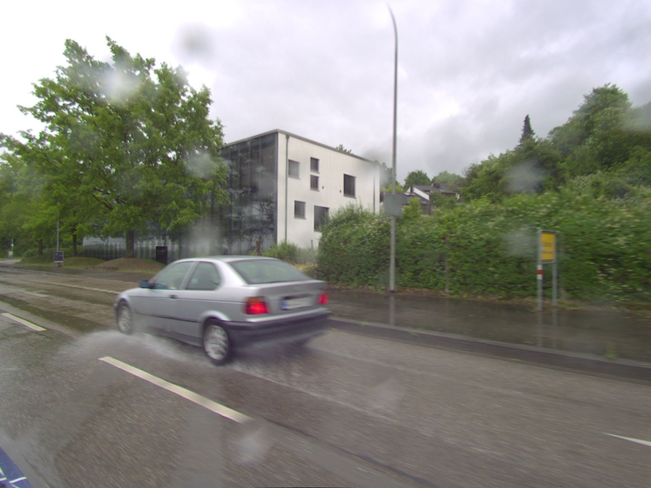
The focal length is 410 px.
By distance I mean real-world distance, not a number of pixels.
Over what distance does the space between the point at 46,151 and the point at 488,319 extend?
25.2m

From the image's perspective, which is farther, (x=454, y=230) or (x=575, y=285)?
(x=454, y=230)

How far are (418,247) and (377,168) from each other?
30079 mm

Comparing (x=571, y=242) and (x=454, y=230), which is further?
(x=454, y=230)

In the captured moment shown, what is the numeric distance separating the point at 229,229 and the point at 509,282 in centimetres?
2673

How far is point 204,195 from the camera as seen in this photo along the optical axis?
25.7 metres

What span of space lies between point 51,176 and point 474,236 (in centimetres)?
2540

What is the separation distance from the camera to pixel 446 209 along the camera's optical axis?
12352 millimetres

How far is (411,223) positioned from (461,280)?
2598 mm

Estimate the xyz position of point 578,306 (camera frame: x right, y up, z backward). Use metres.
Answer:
(5.67, -1.36, -9.40)

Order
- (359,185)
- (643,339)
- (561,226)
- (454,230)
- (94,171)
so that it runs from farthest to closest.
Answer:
1. (359,185)
2. (94,171)
3. (454,230)
4. (561,226)
5. (643,339)

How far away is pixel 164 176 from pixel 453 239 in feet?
68.1

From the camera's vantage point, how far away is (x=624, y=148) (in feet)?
164

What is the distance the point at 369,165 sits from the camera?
132ft

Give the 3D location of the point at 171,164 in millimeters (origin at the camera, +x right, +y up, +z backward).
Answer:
(-10960, 5494, -28240)

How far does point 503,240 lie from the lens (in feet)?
34.8

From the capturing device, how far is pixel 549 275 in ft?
32.2

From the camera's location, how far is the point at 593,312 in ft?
30.2

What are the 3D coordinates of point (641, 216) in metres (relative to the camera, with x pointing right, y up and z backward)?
(6.76, 0.58, -9.02)

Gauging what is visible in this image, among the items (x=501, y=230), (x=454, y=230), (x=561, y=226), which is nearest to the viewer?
(x=561, y=226)

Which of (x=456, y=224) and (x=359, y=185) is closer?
(x=456, y=224)

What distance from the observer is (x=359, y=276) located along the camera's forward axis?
47.4 feet

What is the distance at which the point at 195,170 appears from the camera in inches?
1043
